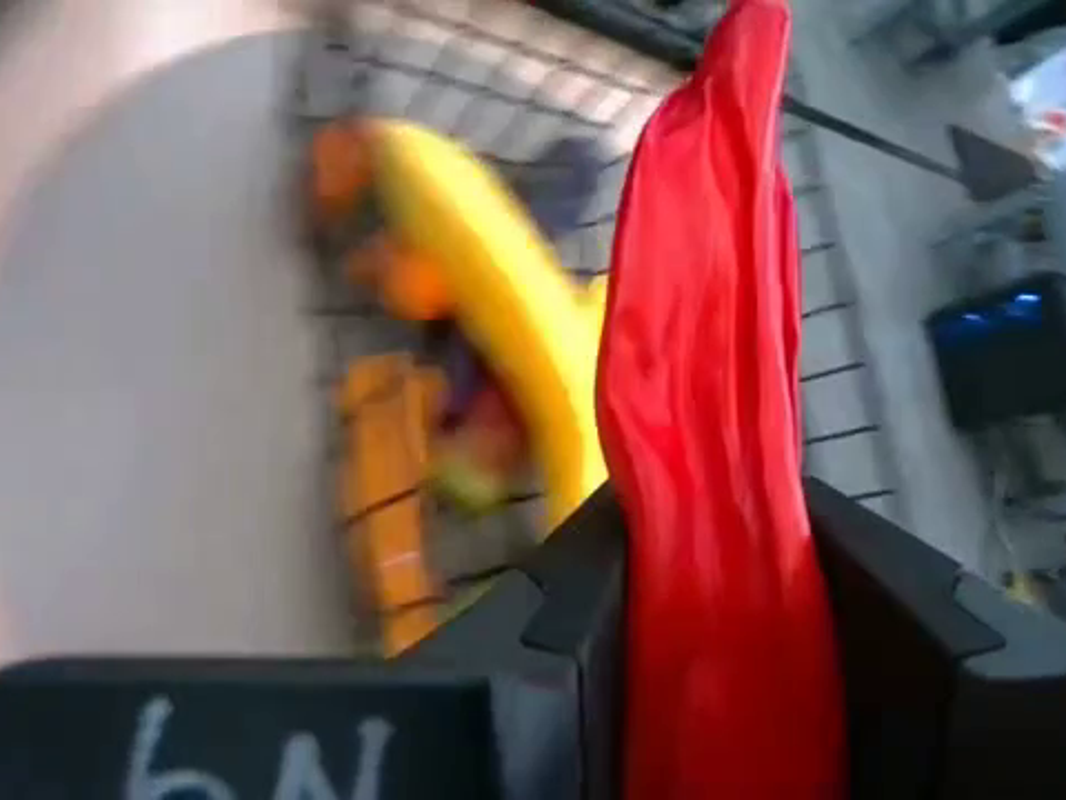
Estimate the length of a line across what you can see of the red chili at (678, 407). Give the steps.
Physical size ≈ 2.4 cm
Edge pixels: (598, 413), (797, 399)
Apparent size = √((797 − 598)² + (413 − 399)²) = 199 px
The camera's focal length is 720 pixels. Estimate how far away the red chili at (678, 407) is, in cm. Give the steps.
Depth = focal length × physical size ÷ apparent size = 720 × 2.4 ÷ 199 = 8.7 cm
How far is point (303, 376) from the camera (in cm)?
27.5
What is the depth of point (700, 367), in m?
0.088
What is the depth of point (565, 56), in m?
0.434
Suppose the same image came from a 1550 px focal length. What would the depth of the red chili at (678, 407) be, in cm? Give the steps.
Depth = focal length × physical size ÷ apparent size = 1550 × 2.4 ÷ 199 = 18.7 cm
